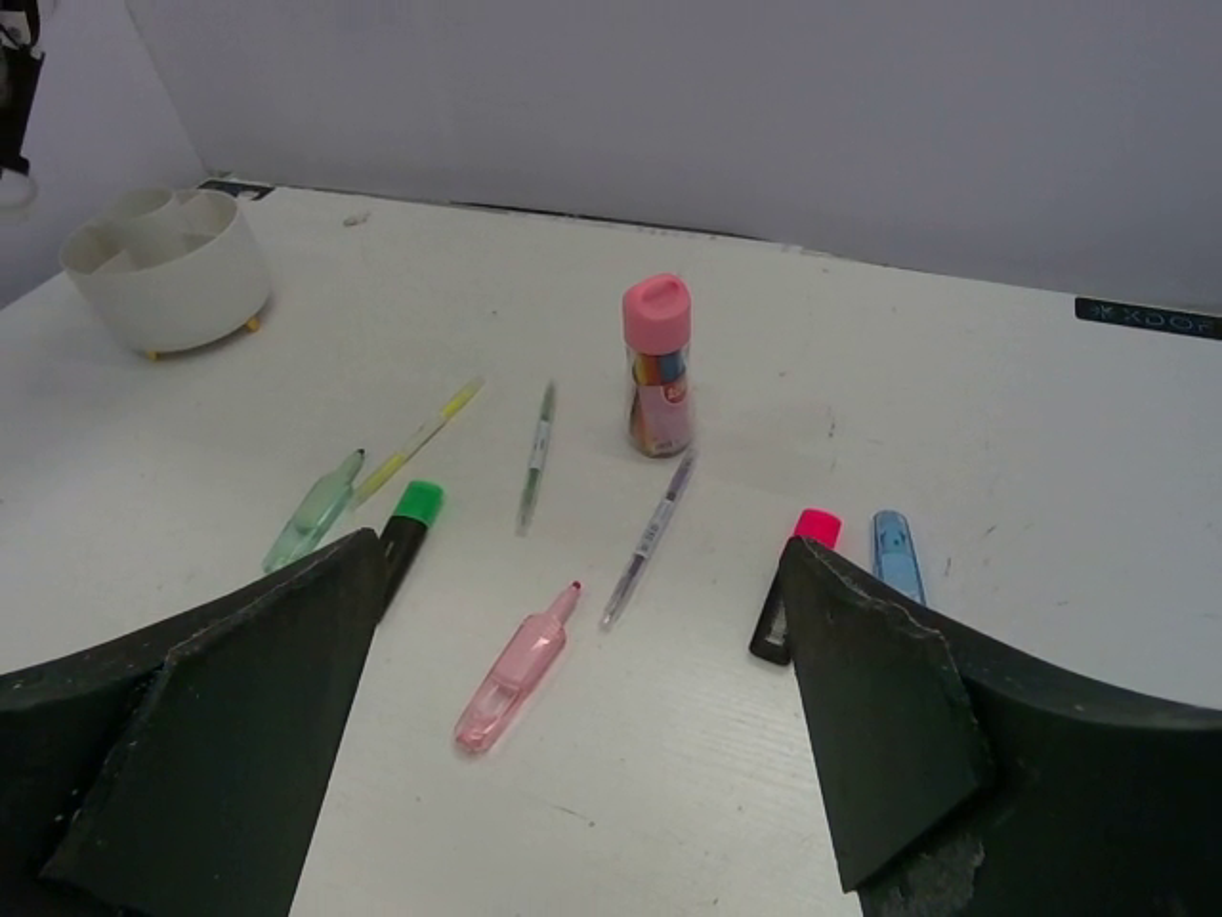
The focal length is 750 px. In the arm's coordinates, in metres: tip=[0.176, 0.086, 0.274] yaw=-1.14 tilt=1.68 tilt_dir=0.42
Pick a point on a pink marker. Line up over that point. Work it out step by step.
Pink marker: pixel (537, 644)
Where the gripper would land: below the picture
Error right in the picture ~ -0.060 m
Error up in the picture ~ 0.139 m
Picture right, in the arm's axes = (cos(yaw), sin(yaw)) = (cos(-1.14), sin(-1.14)) = (0.418, -0.909)
Picture up, in the arm's axes = (-sin(yaw), cos(yaw)) = (0.909, 0.418)
Move = error right * picture right + error up * picture up = -0.060 * (0.418, -0.909) + 0.139 * (0.909, 0.418) = (0.101, 0.113) m
Goal = tip + move = (0.176, 0.086) + (0.101, 0.113) = (0.277, 0.199) m
Distance to move = sqrt(0.101**2 + 0.113**2) = 0.152 m
Lined up already (within 0.02 m)? 0.152 >= 0.02, so no
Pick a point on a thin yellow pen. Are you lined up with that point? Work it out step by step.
Thin yellow pen: pixel (384, 472)
Where the gripper would land: below the picture
Error right in the picture ~ -0.184 m
Error up in the picture ~ 0.288 m
Picture right, in the arm's axes = (cos(yaw), sin(yaw)) = (cos(-1.14), sin(-1.14)) = (0.418, -0.909)
Picture up, in the arm's axes = (-sin(yaw), cos(yaw)) = (0.909, 0.418)
Move = error right * picture right + error up * picture up = -0.184 * (0.418, -0.909) + 0.288 * (0.909, 0.418) = (0.185, 0.288) m
Goal = tip + move = (0.176, 0.086) + (0.185, 0.288) = (0.361, 0.374) m
Distance to move = sqrt(0.185**2 + 0.288**2) = 0.342 m
Lined up (within 0.02 m)? 0.342 >= 0.02, so no
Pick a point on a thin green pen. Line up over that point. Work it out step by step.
Thin green pen: pixel (527, 501)
Where the gripper would land: below the picture
Error right in the picture ~ -0.077 m
Error up in the picture ~ 0.257 m
Picture right, in the arm's axes = (cos(yaw), sin(yaw)) = (cos(-1.14), sin(-1.14)) = (0.418, -0.909)
Picture up, in the arm's axes = (-sin(yaw), cos(yaw)) = (0.909, 0.418)
Move = error right * picture right + error up * picture up = -0.077 * (0.418, -0.909) + 0.257 * (0.909, 0.418) = (0.201, 0.177) m
Goal = tip + move = (0.176, 0.086) + (0.201, 0.177) = (0.377, 0.263) m
Distance to move = sqrt(0.201**2 + 0.177**2) = 0.268 m
Lined up already (within 0.02 m)? 0.268 >= 0.02, so no
